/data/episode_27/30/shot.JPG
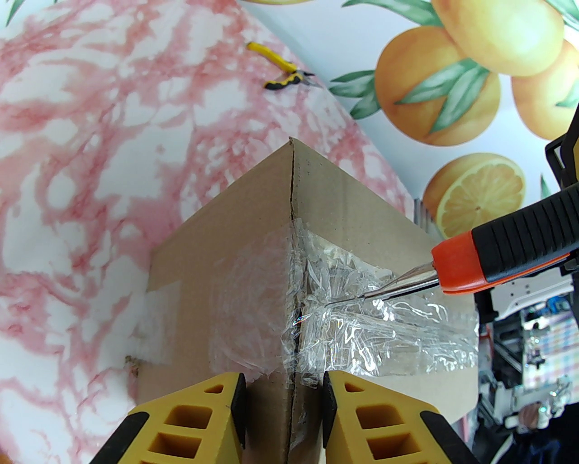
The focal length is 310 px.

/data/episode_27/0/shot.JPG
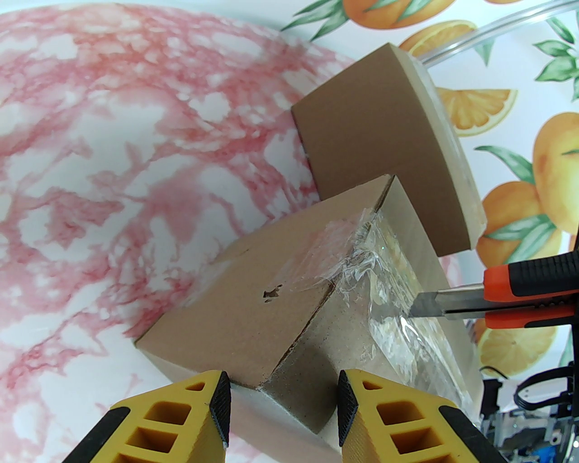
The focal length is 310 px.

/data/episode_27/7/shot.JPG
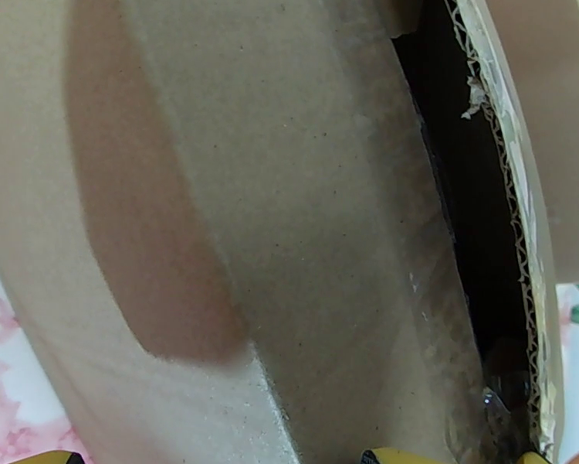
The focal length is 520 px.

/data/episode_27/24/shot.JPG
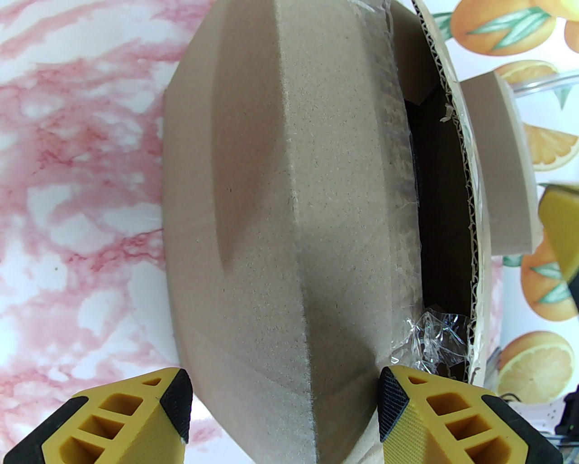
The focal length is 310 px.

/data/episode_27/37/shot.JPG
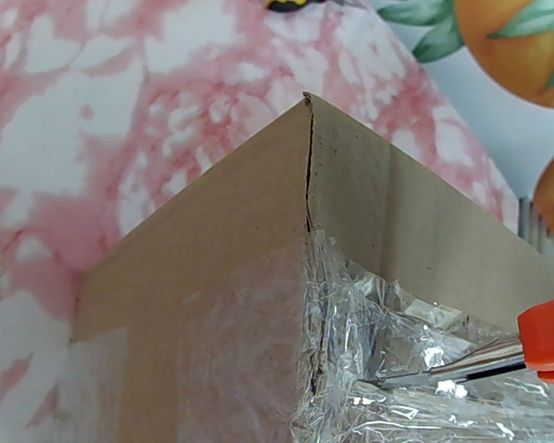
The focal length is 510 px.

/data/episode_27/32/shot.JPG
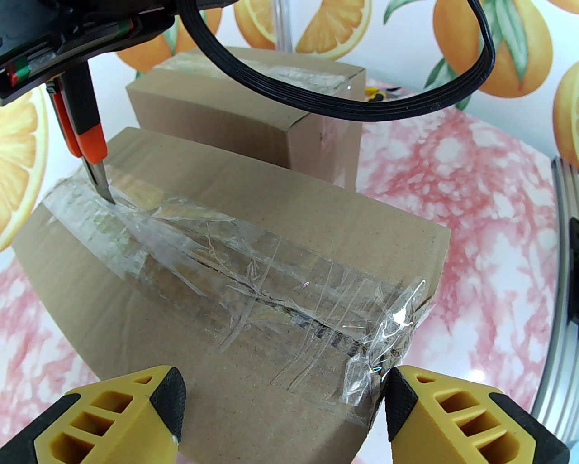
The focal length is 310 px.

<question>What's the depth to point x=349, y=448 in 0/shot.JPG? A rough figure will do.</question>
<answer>69 millimetres</answer>
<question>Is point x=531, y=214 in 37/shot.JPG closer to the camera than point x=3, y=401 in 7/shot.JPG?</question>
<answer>no</answer>
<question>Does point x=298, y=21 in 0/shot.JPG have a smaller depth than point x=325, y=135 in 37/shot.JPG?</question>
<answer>no</answer>
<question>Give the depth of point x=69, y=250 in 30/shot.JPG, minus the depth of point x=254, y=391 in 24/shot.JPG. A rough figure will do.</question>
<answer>81 millimetres</answer>
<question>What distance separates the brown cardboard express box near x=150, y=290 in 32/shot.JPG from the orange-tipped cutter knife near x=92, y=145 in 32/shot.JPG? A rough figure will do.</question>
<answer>71 millimetres</answer>
